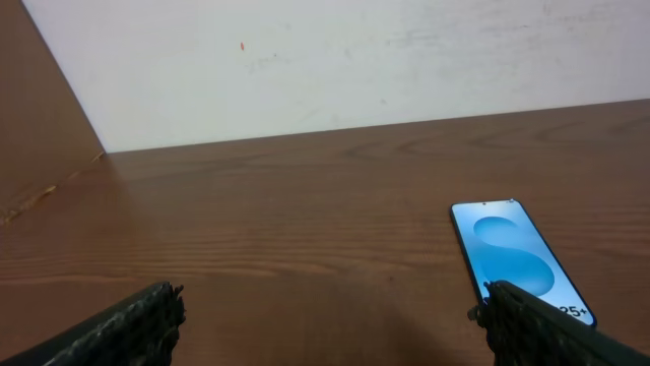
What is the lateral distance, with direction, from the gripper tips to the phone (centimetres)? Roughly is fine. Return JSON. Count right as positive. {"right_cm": 17}
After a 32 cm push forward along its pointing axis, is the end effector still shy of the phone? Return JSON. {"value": false}
